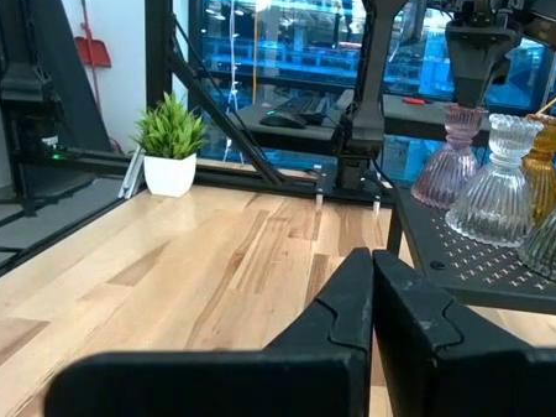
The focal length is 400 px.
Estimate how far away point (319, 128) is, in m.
1.042
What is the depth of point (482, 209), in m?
0.307
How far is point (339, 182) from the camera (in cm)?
76.9
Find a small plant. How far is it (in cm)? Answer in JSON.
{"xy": [171, 125], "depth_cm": 66.2}
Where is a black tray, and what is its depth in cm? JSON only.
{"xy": [477, 269], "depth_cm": 25.8}
